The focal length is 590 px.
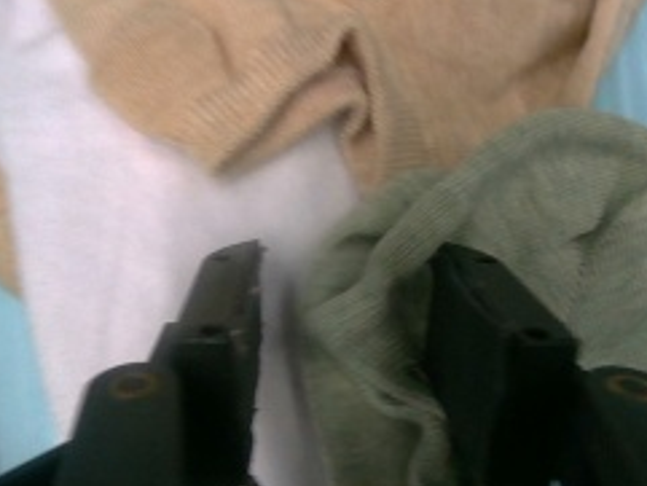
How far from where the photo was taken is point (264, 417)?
11.2 centimetres

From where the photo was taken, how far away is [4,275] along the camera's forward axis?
0.119m

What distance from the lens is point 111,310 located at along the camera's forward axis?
108 mm

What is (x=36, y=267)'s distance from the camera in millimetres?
107

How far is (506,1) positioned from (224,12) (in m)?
0.057

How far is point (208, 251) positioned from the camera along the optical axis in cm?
11.0

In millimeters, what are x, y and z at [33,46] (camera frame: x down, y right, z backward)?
(-39, -57, -112)

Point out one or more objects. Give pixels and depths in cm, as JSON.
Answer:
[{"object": "green sock", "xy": [540, 213], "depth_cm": 10.4}, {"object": "white sock", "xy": [111, 253], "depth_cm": 10.8}]

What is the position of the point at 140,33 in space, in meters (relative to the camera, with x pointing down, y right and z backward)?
(-0.039, -0.034, -0.107)

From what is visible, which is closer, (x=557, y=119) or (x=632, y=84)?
(x=557, y=119)

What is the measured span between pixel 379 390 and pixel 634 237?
0.057 meters

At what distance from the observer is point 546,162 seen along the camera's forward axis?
0.102m

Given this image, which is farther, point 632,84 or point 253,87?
point 632,84

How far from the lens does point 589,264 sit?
0.108 meters

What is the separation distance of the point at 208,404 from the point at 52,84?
0.075m

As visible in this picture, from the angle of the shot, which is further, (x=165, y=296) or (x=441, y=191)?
(x=165, y=296)

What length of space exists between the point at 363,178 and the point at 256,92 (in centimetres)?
2.8

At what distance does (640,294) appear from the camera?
112 mm
